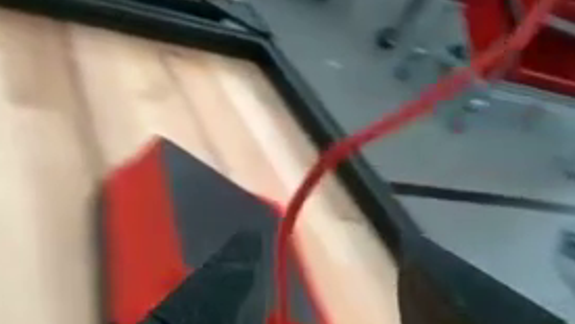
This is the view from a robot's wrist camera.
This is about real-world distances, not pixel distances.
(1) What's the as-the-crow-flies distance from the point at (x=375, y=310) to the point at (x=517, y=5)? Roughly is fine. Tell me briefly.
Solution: Straight line: 107 inches.
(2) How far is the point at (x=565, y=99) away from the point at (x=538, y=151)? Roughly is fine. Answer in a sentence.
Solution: I get 11 inches.
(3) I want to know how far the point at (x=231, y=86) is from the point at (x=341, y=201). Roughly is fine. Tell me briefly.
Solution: ~5 inches
